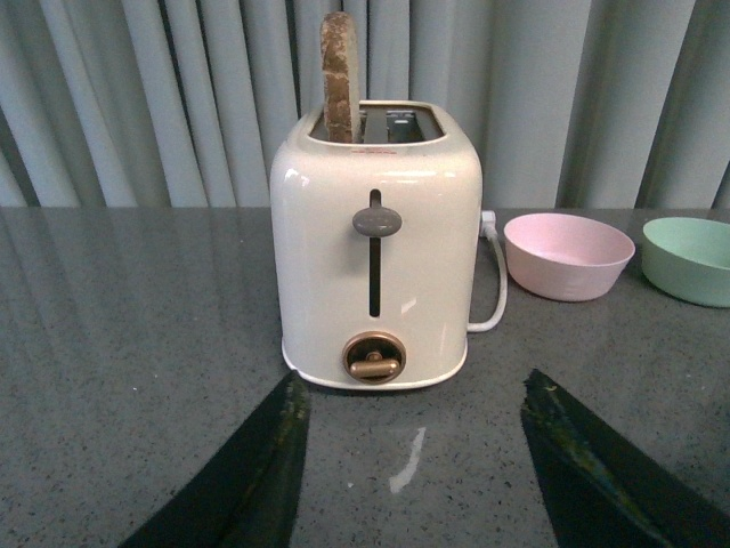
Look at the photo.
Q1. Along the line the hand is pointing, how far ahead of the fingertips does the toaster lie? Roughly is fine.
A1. ~13 cm.

